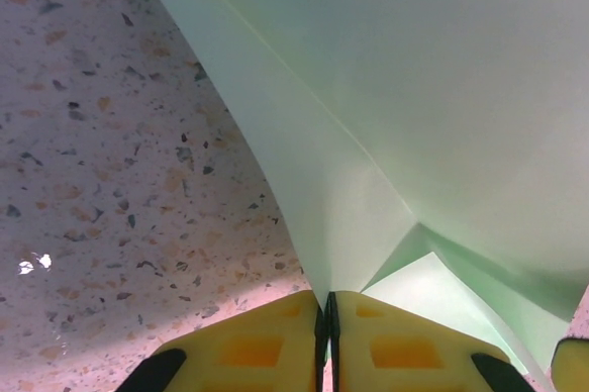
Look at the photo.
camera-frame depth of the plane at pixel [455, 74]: 10.6 cm
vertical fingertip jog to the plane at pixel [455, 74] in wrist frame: 4.6 cm up
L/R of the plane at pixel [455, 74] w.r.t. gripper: Right
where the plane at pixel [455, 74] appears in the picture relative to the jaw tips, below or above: Above
